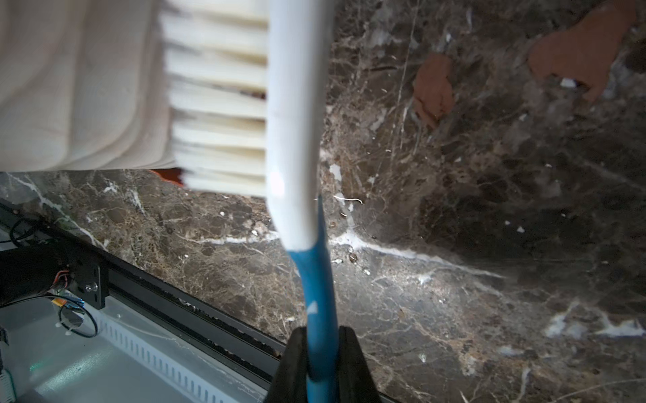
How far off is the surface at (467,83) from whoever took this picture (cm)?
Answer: The surface at (467,83) sits about 13.7 centimeters away.
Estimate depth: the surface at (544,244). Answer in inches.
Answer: Roughly 5.3 inches.
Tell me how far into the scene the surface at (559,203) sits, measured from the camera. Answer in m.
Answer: About 0.130 meters from the camera.
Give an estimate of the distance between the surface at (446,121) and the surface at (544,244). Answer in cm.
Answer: About 9.0 centimeters apart.
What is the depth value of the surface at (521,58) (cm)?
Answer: Approximately 12.7 centimeters.
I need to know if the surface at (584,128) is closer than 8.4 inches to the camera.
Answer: yep
